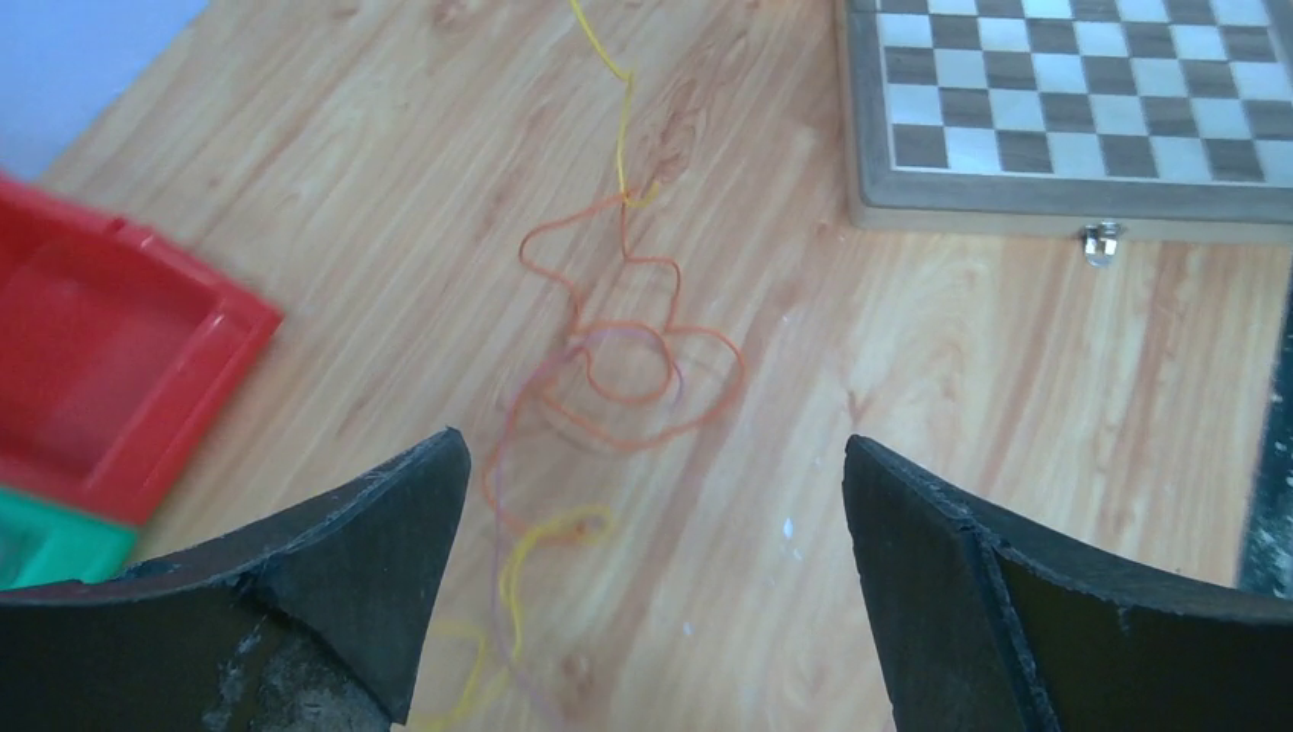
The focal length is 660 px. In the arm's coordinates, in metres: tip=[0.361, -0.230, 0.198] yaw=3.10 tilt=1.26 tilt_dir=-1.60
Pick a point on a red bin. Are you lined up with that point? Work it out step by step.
Red bin: at (93, 366)
Going straight down, the gripper lands at: (669, 547)
Error right in the image ≈ -0.315 m
Error up in the image ≈ 0.091 m
Image right, in the arm's axes = (cos(yaw), sin(yaw)) = (cos(3.10), sin(3.10)) = (-0.999, 0.042)
Image up, in the arm's axes = (-sin(yaw), cos(yaw)) = (-0.042, -0.999)
Move = error right · image right + error up · image up = -0.315 · (-0.999, 0.042) + 0.091 · (-0.042, -0.999) = (0.311, -0.104) m
Goal = tip + move = (0.361, -0.230) + (0.311, -0.104) = (0.672, -0.334) m
Distance to move = √(0.311² + (-0.104)²) = 0.328 m
Lined up (within 0.02 m)? 0.328 ≥ 0.02, so no
